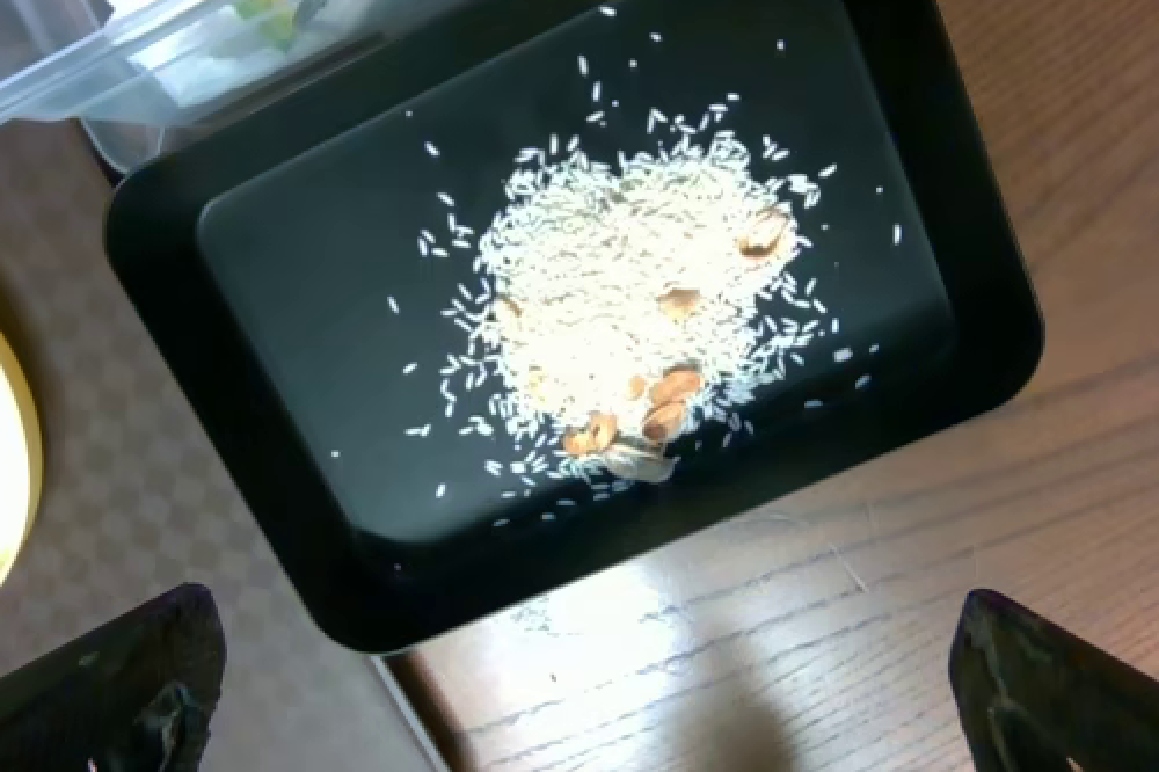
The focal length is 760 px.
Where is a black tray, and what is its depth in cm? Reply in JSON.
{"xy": [263, 223], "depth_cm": 27.9}
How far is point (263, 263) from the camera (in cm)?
28.2
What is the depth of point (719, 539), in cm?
30.4
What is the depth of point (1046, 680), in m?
0.07
